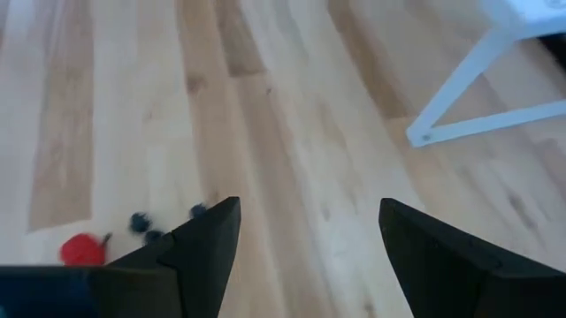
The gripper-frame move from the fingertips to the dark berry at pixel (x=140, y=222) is 12 centimeters left, 6 centimeters down and 9 centimeters forward.
